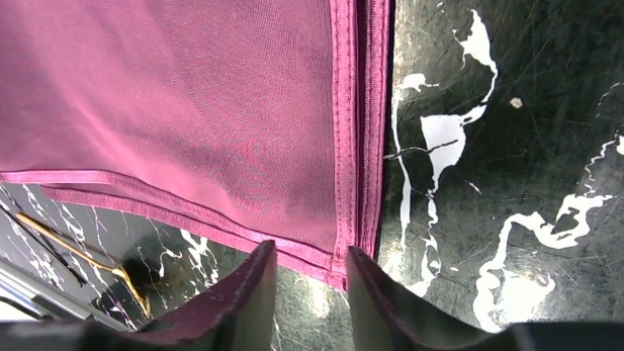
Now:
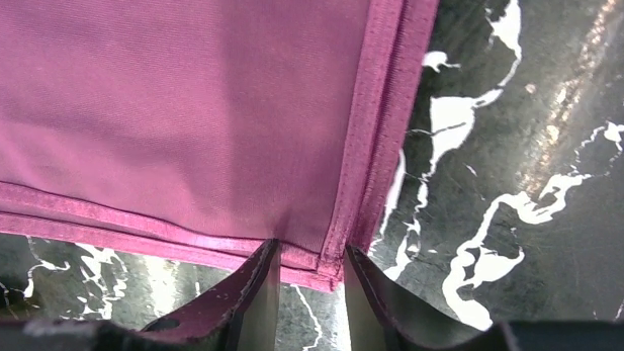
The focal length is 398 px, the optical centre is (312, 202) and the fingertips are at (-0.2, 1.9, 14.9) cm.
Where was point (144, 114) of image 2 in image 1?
[198, 130]
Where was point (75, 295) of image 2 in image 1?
[188, 279]
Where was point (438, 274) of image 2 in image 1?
[466, 294]
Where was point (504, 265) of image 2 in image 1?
[533, 292]
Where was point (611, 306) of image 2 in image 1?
out of view
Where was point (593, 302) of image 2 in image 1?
out of view
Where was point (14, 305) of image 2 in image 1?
[155, 282]
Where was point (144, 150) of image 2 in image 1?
[200, 157]
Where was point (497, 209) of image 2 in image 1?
[511, 230]
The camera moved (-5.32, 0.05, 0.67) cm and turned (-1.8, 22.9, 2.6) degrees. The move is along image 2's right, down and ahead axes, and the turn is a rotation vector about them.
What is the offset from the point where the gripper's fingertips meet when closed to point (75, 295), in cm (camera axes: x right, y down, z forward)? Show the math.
In image 1: (188, 279)
Lens distortion: small
Without the rotation = (188, 279) rotated by (1.8, -22.9, -2.6) degrees = (-18, 294)
Parallax in x = -18 - 75 = -93 px
Pixels from centre = -18 - 312 = -330 px
Depth = (focal length · move right - pixels from centre · move ahead) / parallax = (398 · (-5.32) - (-330) · 0.67) / (-93) = (-2117.36 - (-221.1)) / (-93) = -1896.26 / (-93) = 20.4 cm
Right of the camera ≈ -12.3 cm
Down from the camera ≈ 4.8 cm
From the fingertips = (right, down, depth) - fingertips = (-12.3, 4.8, 20.4) - (-0.2, 1.9, 14.9) = (-12.1, 2.9, 5.5) cm
Between the fingers? no
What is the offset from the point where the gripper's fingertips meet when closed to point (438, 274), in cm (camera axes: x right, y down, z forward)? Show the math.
In image 1: (466, 294)
Lens distortion: small
Without the rotation = (466, 294) rotated by (1.8, -22.9, -2.6) degrees = (303, 272)
Parallax in x = 303 - 438 = -135 px
Pixels from centre = 303 - 312 = -9 px
Depth = (focal length · move right - pixels from centre · move ahead) / parallax = (398 · (-5.32) - (-9) · 0.67) / (-135) = (-2117.36 - (-6.03)) / (-135) = -2111.33 / (-135) = 15.6 cm
Right of the camera = (x - centre x) · depth / focal length = (438 - 312) · 15.6 / 398 = 4.9 cm
Down from the camera = (y - centre y) · depth / focal length = (274 - 202) · 15.6 / 398 = 2.8 cm
From the fingertips = (right, down, depth) - fingertips = (4.9, 2.8, 15.6) - (-0.2, 1.9, 14.9) = (5.1, 0.9, 0.7) cm
Between the fingers? no
